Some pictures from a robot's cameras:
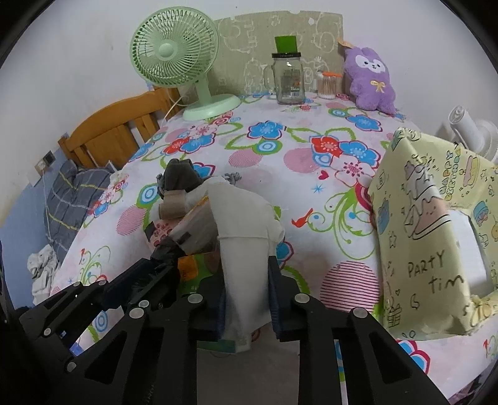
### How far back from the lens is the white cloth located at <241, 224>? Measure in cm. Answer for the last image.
9.8

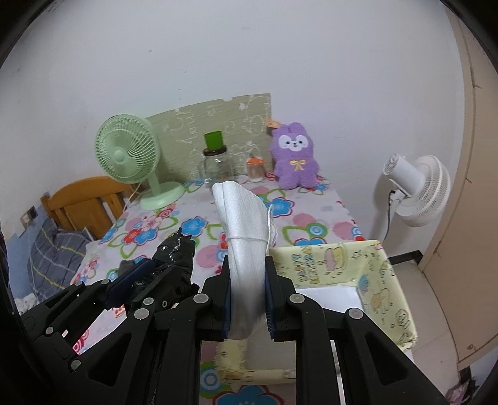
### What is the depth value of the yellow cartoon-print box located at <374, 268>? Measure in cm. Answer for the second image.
20.6

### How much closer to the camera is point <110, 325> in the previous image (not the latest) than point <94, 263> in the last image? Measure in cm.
23.4

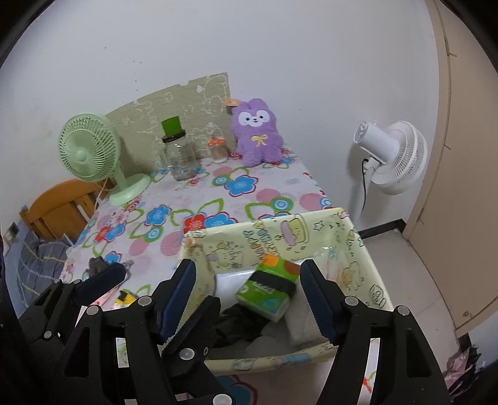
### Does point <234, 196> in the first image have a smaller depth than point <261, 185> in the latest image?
Yes.

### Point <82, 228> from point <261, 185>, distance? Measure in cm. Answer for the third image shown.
95.2

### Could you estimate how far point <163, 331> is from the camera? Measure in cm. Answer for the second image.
6.2

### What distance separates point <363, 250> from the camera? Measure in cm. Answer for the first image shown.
15.9

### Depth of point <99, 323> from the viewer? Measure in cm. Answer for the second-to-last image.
24.0

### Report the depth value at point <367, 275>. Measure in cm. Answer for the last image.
15.1

